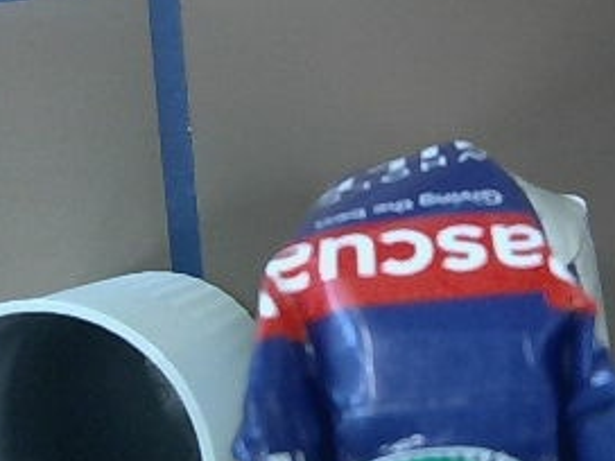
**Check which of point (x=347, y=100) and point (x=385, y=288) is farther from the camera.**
point (x=347, y=100)

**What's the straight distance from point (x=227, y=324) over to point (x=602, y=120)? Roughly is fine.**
~5 inches

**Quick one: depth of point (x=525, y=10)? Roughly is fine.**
~12 inches

